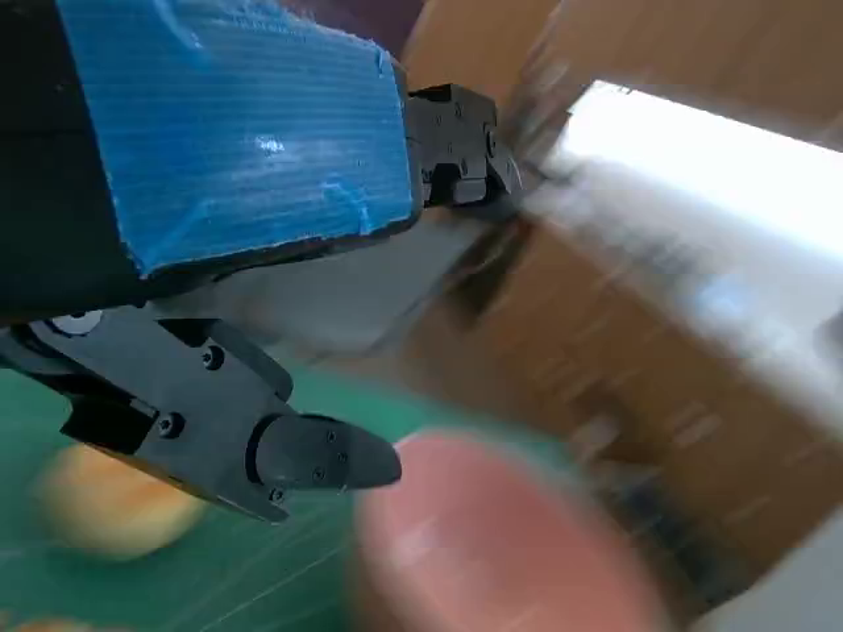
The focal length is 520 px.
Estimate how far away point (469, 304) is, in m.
3.07
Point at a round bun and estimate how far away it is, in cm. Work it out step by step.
Pixel: (112, 494)
Endpoints: (41, 479), (175, 541)
Size in pixels = sqrt((175 - 41)**2 + (541 - 479)**2) = 148 px
Real size ~ 8.6 cm
Distance = focal length * real size / size in pixels = 520 * 8.6 / 148 = 30.2 cm
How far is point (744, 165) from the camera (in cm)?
205.3
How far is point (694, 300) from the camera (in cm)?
204.5
